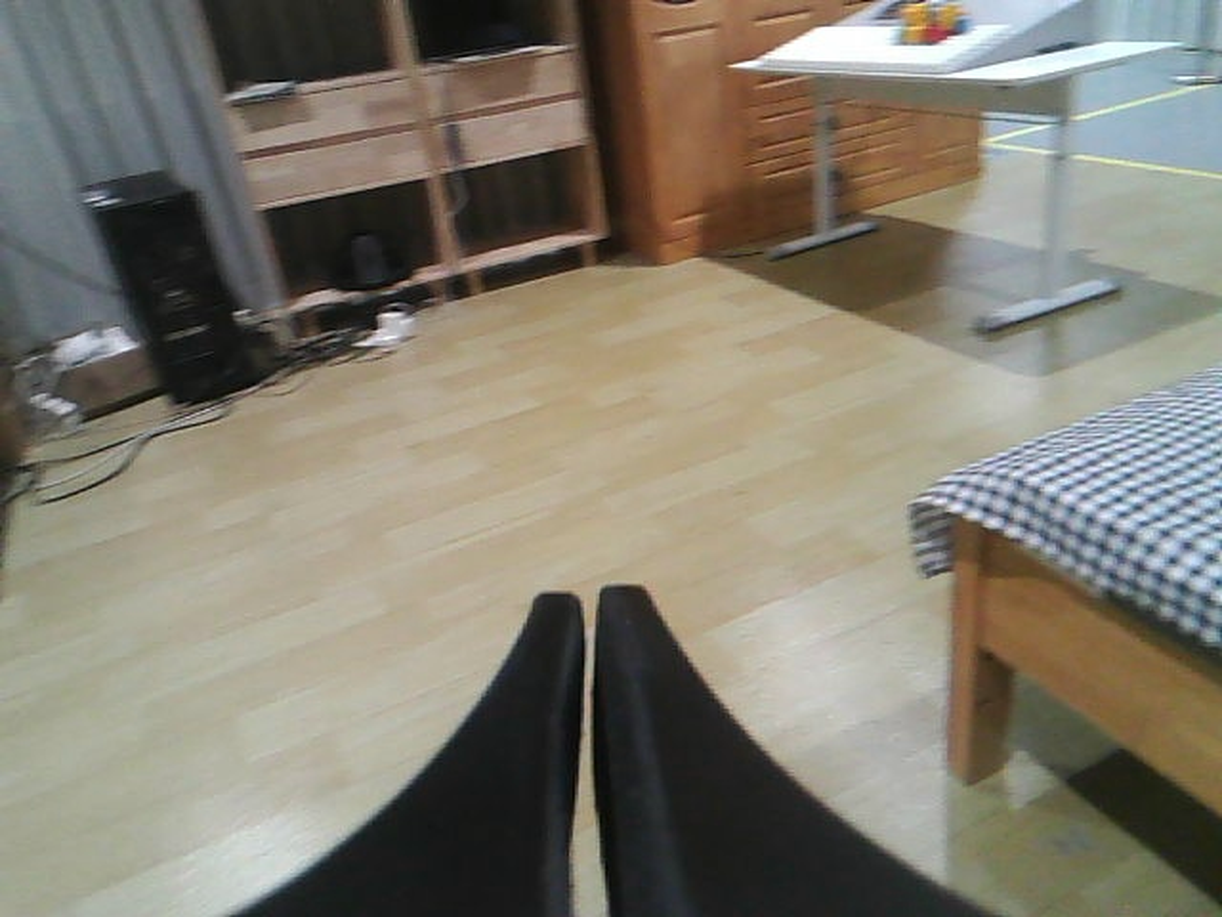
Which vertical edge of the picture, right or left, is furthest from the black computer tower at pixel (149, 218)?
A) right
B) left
A) right
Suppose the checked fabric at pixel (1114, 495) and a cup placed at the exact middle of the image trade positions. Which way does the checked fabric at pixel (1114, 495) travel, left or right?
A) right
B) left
B) left
